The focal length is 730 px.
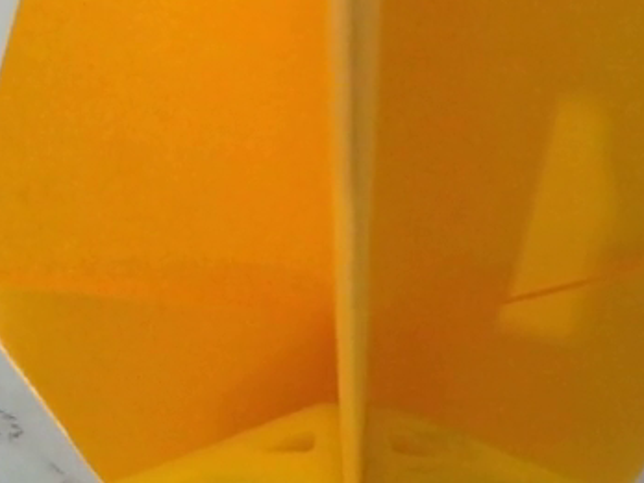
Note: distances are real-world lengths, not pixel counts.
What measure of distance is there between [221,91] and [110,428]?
0.152 ft

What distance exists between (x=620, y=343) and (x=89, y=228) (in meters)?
0.069

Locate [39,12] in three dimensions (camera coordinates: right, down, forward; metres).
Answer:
(-0.034, -0.028, 0.087)

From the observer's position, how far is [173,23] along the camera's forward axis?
8.7 cm

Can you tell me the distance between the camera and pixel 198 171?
0.288 ft

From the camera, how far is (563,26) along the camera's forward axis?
90mm

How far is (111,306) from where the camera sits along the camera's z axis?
89 millimetres

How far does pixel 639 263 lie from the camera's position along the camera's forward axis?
0.089 meters

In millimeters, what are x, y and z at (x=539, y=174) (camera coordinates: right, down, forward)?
(27, -8, 89)

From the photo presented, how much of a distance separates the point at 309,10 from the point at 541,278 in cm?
4.3

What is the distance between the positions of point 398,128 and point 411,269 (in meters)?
0.017

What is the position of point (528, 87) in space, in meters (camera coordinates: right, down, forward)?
(0.026, -0.019, 0.089)

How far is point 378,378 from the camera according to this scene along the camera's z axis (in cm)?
9.4

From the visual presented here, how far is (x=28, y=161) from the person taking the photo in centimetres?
8.7

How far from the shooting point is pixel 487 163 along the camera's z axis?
88 mm

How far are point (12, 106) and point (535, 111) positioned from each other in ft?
0.208

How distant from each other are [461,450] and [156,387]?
0.130ft

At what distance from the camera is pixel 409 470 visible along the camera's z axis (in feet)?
0.240
